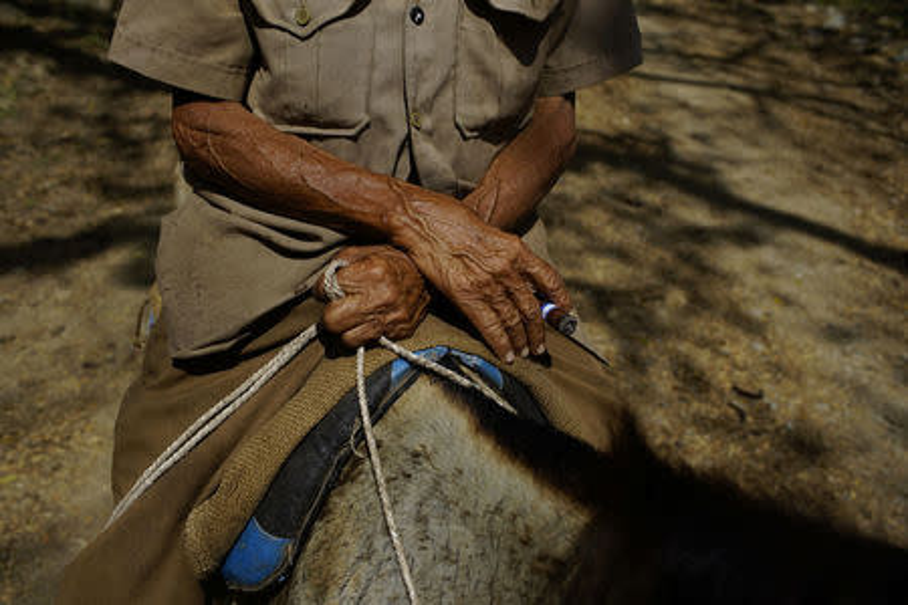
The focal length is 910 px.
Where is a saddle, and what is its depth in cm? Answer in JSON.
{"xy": [329, 460], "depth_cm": 91.9}
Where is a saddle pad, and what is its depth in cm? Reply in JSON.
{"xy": [333, 380], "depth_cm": 94.9}
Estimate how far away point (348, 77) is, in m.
1.051
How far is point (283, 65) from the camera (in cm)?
104.1
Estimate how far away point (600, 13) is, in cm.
119.9
